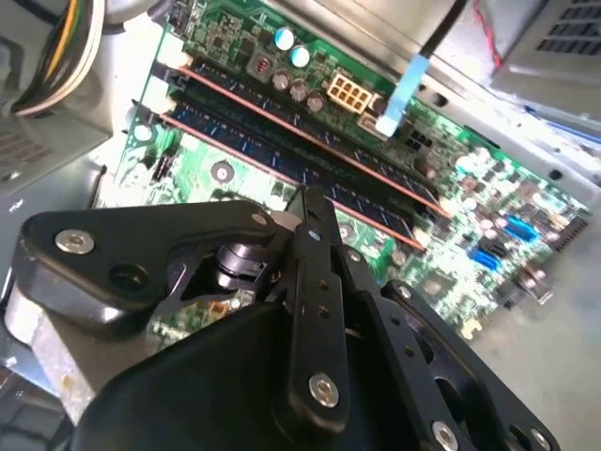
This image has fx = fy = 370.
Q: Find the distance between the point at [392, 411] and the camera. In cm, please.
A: 6.9 cm.
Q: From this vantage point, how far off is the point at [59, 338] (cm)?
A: 6.2 cm.
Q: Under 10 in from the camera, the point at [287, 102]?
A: Yes.
